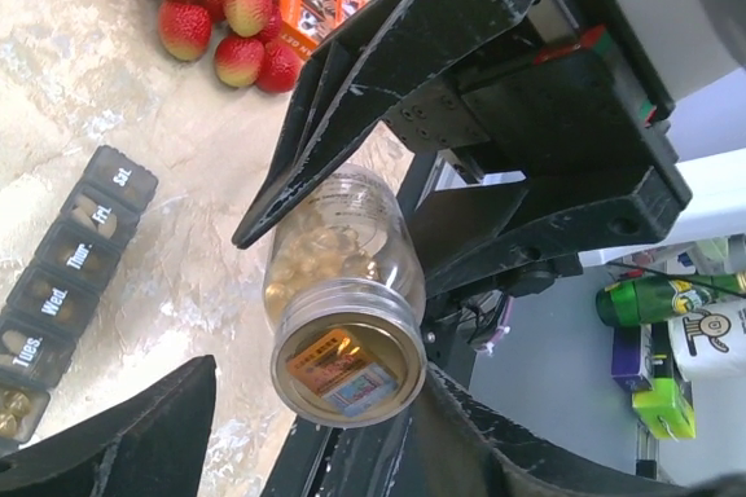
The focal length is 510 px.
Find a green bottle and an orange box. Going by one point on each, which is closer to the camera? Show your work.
Green bottle: at (658, 298), depth ≈ 70.5 cm
Orange box: at (327, 3), depth ≈ 46.9 cm
Depths: 46.9 < 70.5
Closer: orange box
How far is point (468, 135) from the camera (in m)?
0.181
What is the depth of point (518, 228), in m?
0.165
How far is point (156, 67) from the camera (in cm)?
36.0
